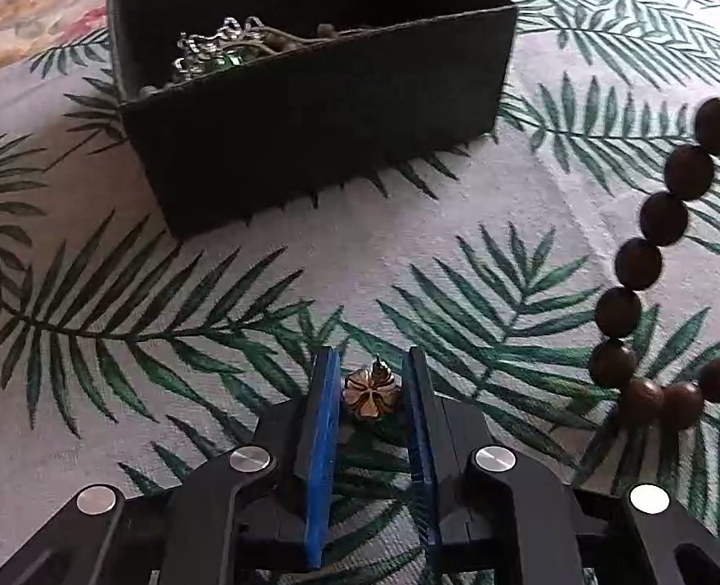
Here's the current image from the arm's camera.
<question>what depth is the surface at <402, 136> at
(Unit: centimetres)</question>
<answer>16 centimetres</answer>
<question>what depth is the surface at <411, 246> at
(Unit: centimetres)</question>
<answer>16 centimetres</answer>
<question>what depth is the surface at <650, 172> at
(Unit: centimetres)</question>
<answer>17 centimetres</answer>
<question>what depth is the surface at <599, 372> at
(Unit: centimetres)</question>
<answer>12 centimetres</answer>
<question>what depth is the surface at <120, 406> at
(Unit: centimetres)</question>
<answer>13 centimetres</answer>
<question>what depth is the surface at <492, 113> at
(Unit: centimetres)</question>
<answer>17 centimetres</answer>
